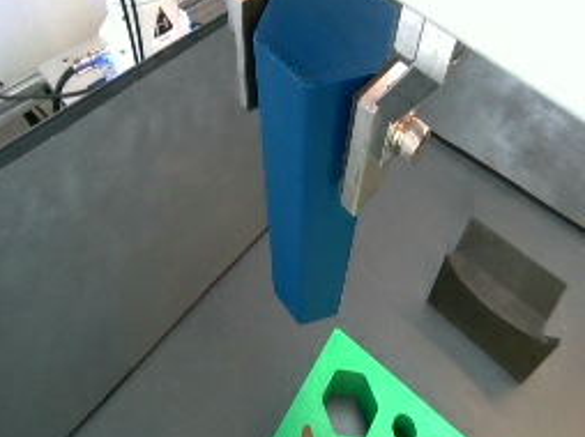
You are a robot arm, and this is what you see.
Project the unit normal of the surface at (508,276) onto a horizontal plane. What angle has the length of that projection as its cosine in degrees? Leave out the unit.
40
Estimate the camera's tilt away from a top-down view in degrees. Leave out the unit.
40
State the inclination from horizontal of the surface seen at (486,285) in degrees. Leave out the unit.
2
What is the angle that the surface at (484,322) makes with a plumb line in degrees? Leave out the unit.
1
